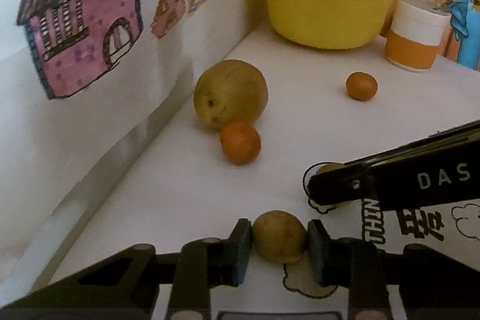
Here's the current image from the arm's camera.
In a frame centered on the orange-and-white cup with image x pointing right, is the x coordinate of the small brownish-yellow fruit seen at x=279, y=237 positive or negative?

negative

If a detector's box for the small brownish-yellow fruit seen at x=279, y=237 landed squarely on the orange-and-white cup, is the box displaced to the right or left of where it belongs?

right

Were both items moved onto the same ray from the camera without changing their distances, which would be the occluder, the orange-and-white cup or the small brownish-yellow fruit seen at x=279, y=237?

the small brownish-yellow fruit

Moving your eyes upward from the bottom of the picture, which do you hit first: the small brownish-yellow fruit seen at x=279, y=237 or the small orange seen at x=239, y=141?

the small brownish-yellow fruit

